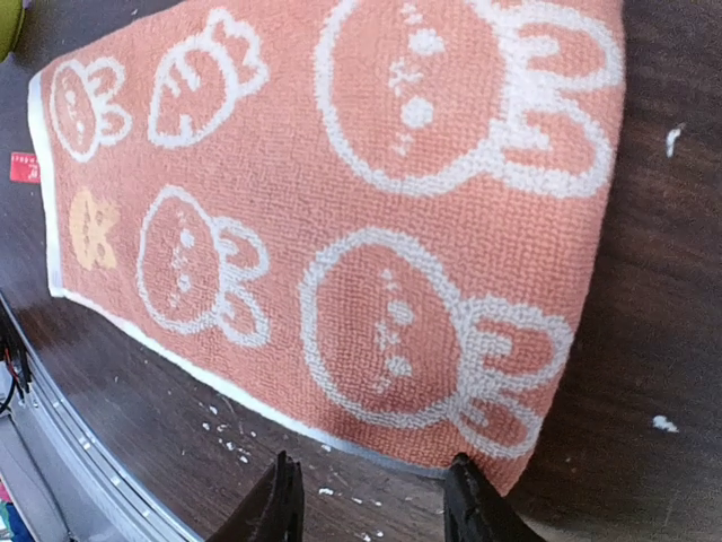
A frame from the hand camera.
Query: Estimate, in the real 3D scene, the distance from the spot at [545, 404] to the spot at [452, 398]. Give it in cm. No need to be exact. Leave out the unit.
Result: 2
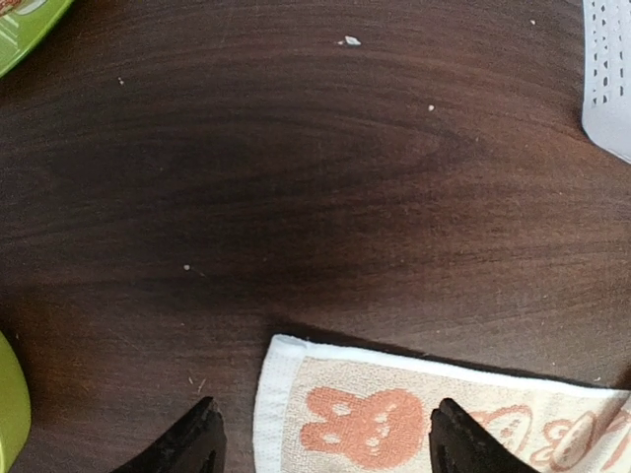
Query: Estimate, in the real 3D scene, the distance from the spot at [595, 209] to the spot at [464, 295]. Give it in cm. No need to be exact. Leave out the unit.
Result: 11
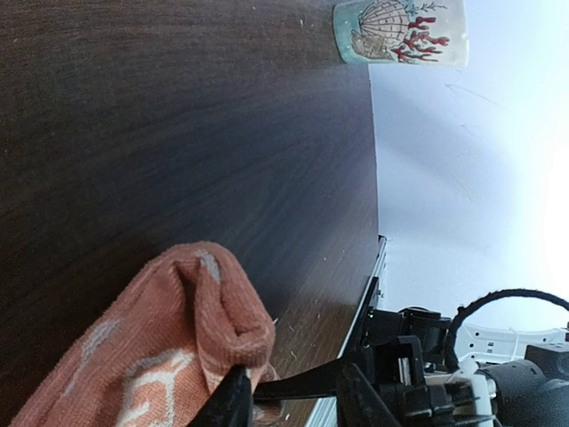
Query: Estimate, in the real 3D scene, the distance from the spot at [326, 293] to the spot at [108, 283]. Give it in cm. No need to be exact. Leave out the unit.
Result: 24
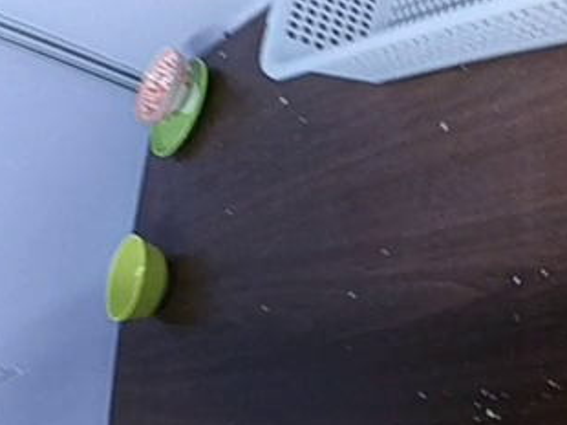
Query: Estimate, in the real 3D scene, the distance from the spot at [112, 17] to the spot at [308, 39]. Give it in cm. No need to be exact. Leave out the unit.
Result: 47
